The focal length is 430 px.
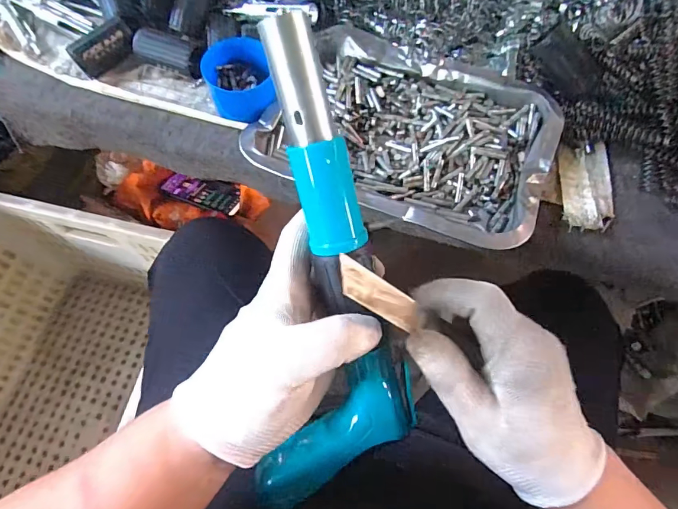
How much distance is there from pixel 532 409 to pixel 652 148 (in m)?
0.302

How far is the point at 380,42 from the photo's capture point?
0.428 metres

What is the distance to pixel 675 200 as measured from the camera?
0.366m

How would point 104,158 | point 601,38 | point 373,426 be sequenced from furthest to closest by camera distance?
point 104,158
point 601,38
point 373,426

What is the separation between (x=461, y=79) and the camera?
0.411 metres

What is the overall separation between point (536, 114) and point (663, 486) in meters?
0.897

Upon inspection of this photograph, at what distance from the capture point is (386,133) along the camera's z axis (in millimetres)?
410

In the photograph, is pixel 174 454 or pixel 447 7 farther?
pixel 447 7

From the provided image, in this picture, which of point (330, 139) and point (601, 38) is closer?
point (330, 139)

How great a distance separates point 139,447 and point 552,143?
374 mm

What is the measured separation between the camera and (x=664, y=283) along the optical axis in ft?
1.231

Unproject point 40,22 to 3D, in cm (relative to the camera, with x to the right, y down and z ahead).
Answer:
(-33.5, -26.1, 48.7)

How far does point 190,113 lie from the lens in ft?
1.389

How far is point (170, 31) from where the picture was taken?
0.450 meters

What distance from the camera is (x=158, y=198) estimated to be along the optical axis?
2.684 ft

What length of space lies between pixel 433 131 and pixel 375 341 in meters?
0.242

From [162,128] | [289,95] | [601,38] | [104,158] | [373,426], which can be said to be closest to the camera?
[289,95]

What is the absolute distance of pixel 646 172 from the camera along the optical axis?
0.382 meters

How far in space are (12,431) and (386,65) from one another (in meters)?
1.037

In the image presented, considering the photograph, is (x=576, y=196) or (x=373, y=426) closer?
(x=373, y=426)

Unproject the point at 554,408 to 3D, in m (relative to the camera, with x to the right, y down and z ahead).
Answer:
(0.106, 0.076, 0.211)

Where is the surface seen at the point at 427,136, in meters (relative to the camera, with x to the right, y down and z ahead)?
(0.082, -0.109, 0.395)

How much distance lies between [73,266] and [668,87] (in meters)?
1.144
